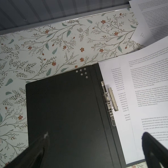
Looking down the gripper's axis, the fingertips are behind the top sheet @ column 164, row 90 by 18.2 cm.
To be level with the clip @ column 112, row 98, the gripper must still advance 17.6 cm.
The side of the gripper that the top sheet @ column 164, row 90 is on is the right.
